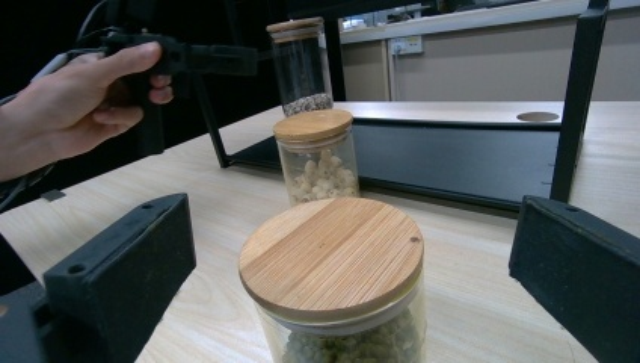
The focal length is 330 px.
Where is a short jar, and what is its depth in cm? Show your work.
Position in the image: (314, 136)
Edges: (281, 161), (354, 150)
Size in pixels = √((354 - 281)² + (161 - 150)²) = 74 px
Actual size ≈ 6.8 cm
Distance from the camera = focal length · actual size / size in pixels = 330 · 6.8 / 74 = 30.3 cm
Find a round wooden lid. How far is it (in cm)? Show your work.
Position in the image: (332, 254)
Edges: (242, 278), (423, 242)
Size in pixels = √((423 - 242)² + (278 - 242)²) = 185 px
Actual size ≈ 7.1 cm
Distance from the camera = focal length · actual size / size in pixels = 330 · 7.1 / 185 = 12.7 cm
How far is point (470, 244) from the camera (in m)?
0.270
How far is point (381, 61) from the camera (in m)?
2.310
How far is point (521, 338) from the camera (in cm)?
18.9
